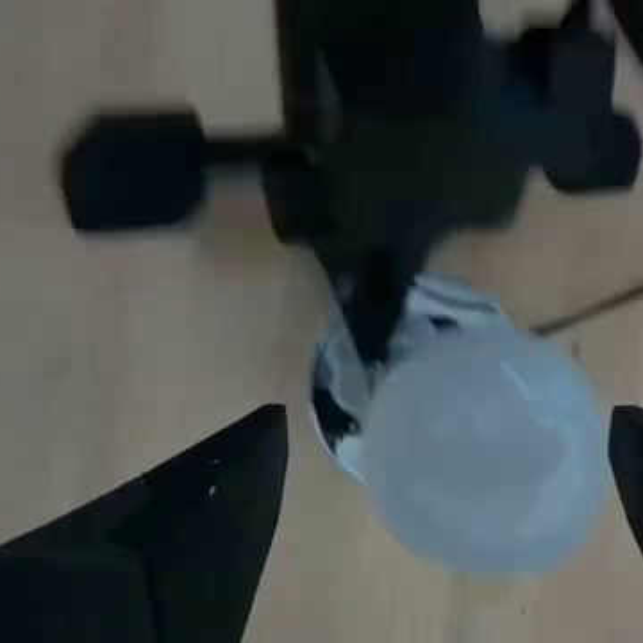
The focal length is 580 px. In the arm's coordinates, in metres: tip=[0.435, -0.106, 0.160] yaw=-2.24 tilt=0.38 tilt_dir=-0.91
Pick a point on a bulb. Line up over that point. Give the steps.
Bulb: at (483, 458)
Where the gripper would land: (423, 400)
Gap right in the picture ≈ 0.014 m
Gap up in the picture ≈ -0.013 m
Picture right, in the arm's axes = (cos(yaw), sin(yaw)) = (cos(-2.24), sin(-2.24)) = (-0.620, -0.784)
Picture up, in the arm's axes = (-sin(yaw), cos(yaw)) = (0.784, -0.620)
Move = gap right × picture right + gap up × picture up = 0.014 × (-0.620, -0.784) + (-0.013) × (0.784, -0.620) = (-0.019, -0.003) m
Target = tip + move = (0.435, -0.106) + (-0.019, -0.003) = (0.416, -0.109) m
Length of the move = √((-0.019)² + (-0.003)²) = 0.019 m
Lined up to begin with (within 0.02 m)? 0.019 < 0.02, so yes
